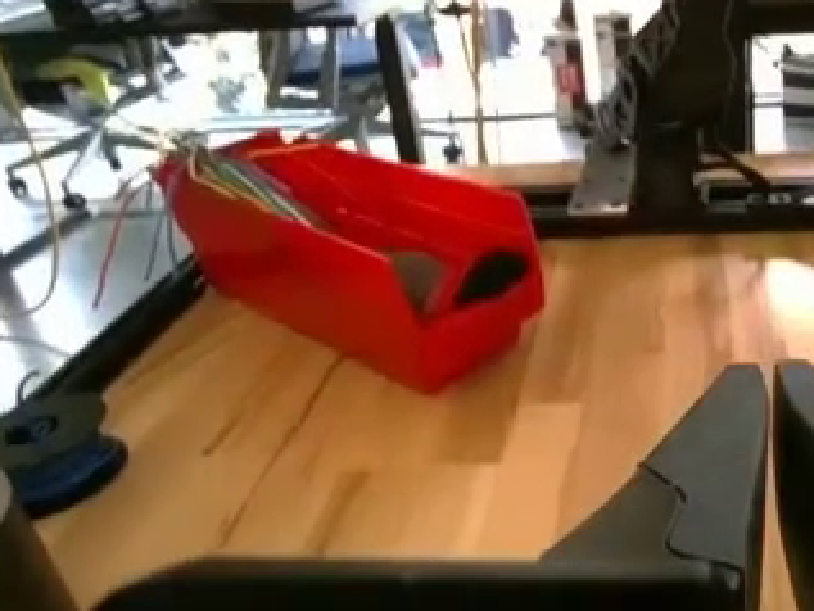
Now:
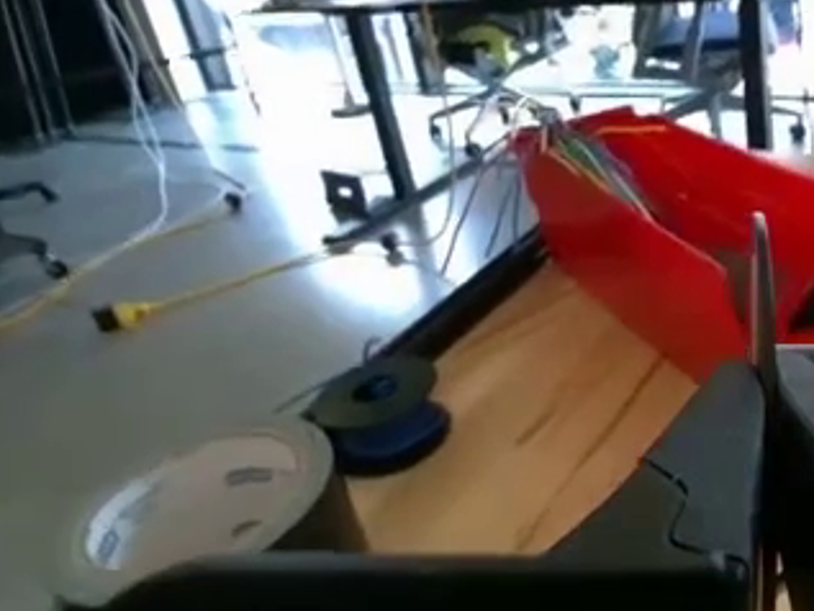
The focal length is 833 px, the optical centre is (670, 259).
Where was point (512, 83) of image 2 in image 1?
[116, 122]
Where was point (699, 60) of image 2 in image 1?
[339, 86]
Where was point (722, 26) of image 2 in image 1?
[358, 52]
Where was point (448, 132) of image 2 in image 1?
[39, 183]
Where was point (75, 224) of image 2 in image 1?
out of view
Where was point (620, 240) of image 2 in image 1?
[286, 255]
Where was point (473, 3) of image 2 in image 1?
[55, 34]
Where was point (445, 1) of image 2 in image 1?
[17, 31]
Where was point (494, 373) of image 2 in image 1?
[167, 399]
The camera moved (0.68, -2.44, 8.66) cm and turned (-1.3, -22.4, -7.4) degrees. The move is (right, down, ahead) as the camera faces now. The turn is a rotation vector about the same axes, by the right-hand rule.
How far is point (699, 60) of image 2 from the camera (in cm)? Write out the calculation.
Match in image 1: (339, 86)
Lens distortion: small
Corrected for the turn = (339, 86) rotated by (1.3, 22.4, 7.4) degrees = (703, 60)
Disparity in x = 703 - 699 = 4 px, too small to triangulate
Depth ~ 311.9 cm
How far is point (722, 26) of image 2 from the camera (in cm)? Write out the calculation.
Match in image 1: (358, 52)
Lens distortion: small
Corrected for the turn = (358, 52) rotated by (1.3, 22.4, 7.4) degrees = (724, 28)
Disparity in x = 724 - 722 = 2 px, too small to triangulate
Depth ~ 303.2 cm
